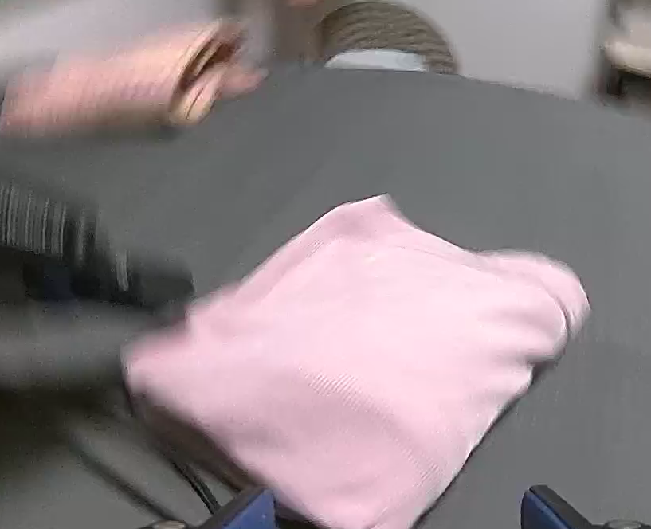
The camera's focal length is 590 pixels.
What's the as-the-crow-flies distance from the folded pink garment at (365,355) to point (339,74)? Give it in centimeters. Format: JSON
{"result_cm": 48.5}
What's the as-the-crow-flies distance from point (401,56) to point (162,222)? Give it in centimeters. Format: JSON
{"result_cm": 127.0}
What's the as-the-crow-flies distance from point (429,339) to point (345,225)? Give it in centimeters. Format: JSON
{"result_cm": 7.8}
What's the as-the-crow-flies distance from point (625,179) to point (492,379)? Give it in centimeters. Format: JSON
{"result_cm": 26.9}
Give the depth of the folded pink garment at (365,355) relative to the camera. Give it in centimeters. Format: JSON
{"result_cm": 19.8}
How much farther into the scene does point (625,179) lie than point (345,225)? Give it in centimeters. Format: JSON
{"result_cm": 13.0}
